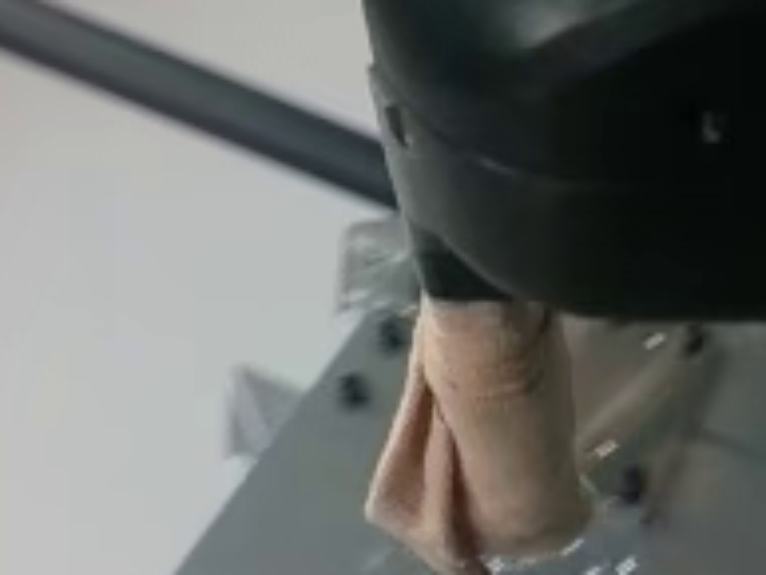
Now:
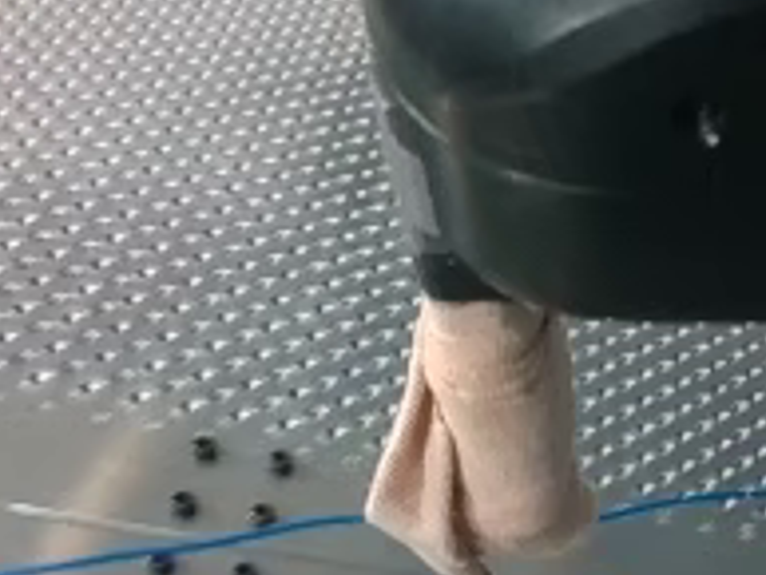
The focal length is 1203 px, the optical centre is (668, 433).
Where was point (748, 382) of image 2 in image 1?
out of view
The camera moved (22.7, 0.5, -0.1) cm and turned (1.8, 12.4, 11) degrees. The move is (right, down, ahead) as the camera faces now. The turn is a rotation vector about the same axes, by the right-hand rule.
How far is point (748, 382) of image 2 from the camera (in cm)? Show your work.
In image 1: out of view, so can't triangulate
Depth ≈ 63.6 cm
